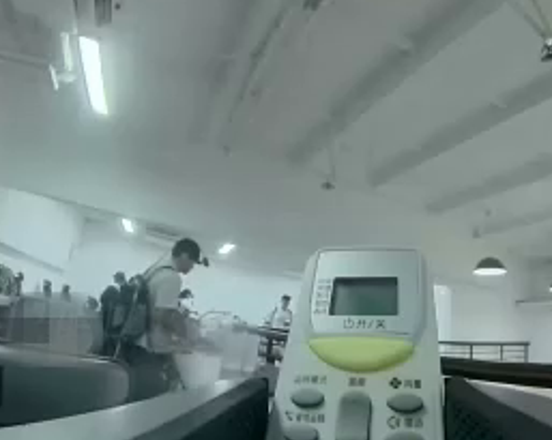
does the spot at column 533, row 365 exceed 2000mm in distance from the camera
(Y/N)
N

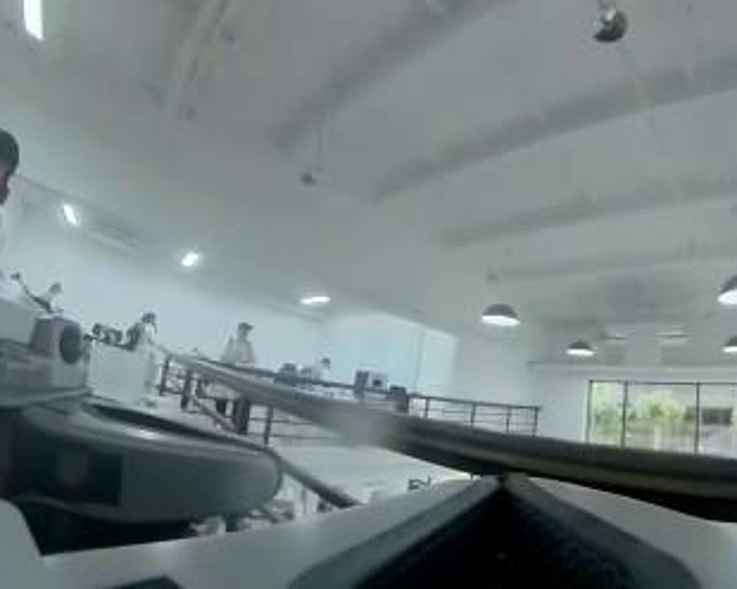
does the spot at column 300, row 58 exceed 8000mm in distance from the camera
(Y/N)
N

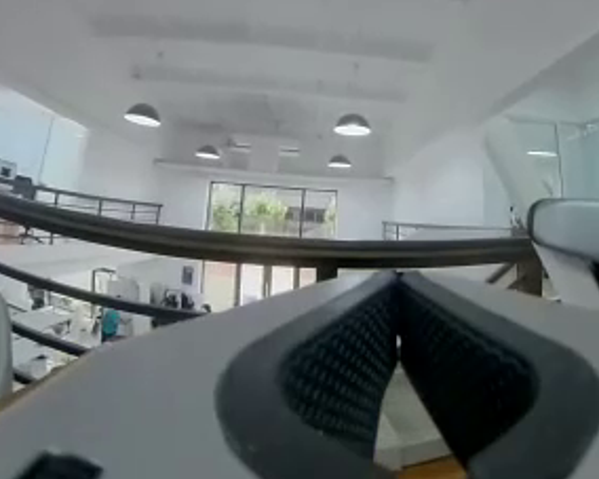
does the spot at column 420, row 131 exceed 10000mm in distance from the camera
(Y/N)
N

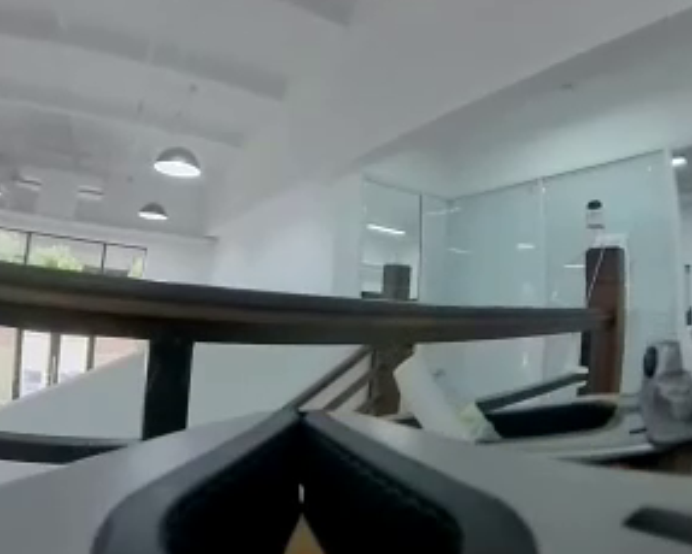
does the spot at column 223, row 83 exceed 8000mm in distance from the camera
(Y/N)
N

